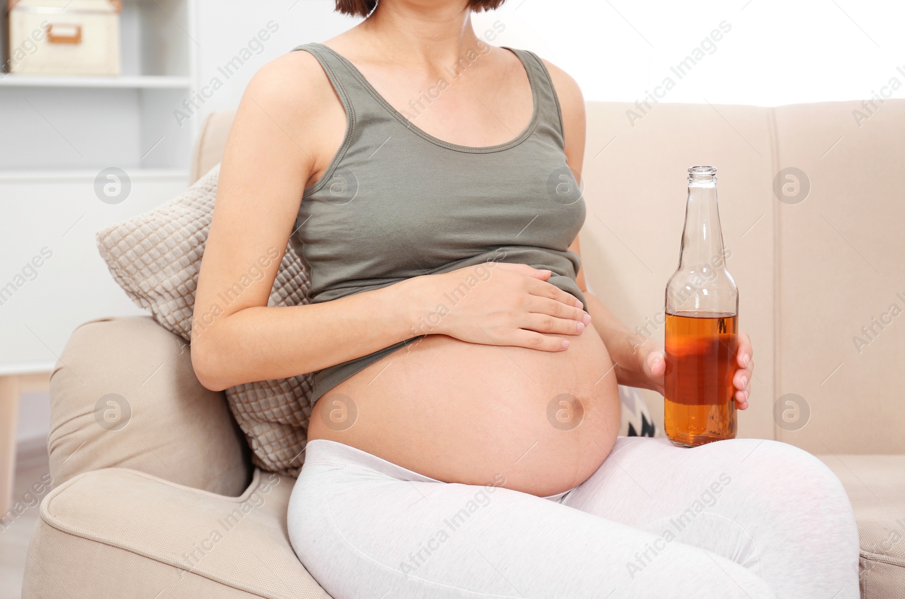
Find the distance between the olive green tank top at (434,198) and the glass bottle at (701,324). Answer in metres.
0.263
Could you estimate how far the textured beige pillow is from the camera? Answer in metres.
1.118
Which one's nearer, the spot at (601,197) or the spot at (583,363)?
spot at (583,363)
How far is the olive green tank top from me, looking through this camera? Answer in metres.
0.998
Find the real distance, not the image one, between the spot at (427,207) and the textured beige pillow at (170,303). Answer in metres.
0.305
What's the distance between the spot at (583,363) and the spot at (579,413)? Answer in metres.
0.052
